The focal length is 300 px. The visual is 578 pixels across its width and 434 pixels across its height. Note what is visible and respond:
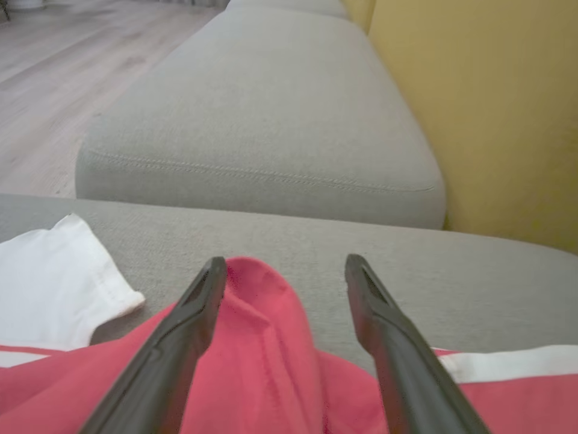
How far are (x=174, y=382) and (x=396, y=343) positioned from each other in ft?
0.17

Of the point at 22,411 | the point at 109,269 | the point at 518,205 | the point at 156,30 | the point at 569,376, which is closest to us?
the point at 22,411

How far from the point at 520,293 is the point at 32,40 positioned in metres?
2.59

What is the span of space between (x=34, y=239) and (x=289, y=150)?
11.80 inches

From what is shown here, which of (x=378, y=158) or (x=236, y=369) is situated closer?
(x=236, y=369)

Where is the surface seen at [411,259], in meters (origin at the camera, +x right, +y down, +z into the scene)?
(0.109, 0.038, 0.263)

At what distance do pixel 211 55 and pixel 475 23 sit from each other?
0.49 meters

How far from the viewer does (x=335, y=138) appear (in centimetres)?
44.3

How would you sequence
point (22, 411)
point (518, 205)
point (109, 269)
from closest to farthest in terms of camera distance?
point (22, 411), point (109, 269), point (518, 205)

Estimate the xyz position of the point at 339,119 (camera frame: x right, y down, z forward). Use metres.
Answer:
(0.078, -0.151, 0.480)

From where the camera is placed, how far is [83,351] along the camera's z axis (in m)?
0.13

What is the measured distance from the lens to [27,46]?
167.1 centimetres

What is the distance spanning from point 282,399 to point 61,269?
0.605 feet

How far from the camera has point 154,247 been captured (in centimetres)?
23.1

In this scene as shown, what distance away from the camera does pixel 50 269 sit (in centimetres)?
20.0

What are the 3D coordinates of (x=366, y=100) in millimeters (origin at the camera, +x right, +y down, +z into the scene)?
(140, -209, 556)

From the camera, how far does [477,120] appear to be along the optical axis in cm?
47.0

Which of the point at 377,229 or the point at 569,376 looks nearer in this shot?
the point at 569,376

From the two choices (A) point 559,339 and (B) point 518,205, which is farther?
(B) point 518,205

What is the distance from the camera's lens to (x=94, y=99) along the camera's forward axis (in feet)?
4.09

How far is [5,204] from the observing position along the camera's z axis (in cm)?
25.9

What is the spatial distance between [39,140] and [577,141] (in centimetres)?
135.9

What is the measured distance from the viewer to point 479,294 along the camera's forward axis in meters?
0.24
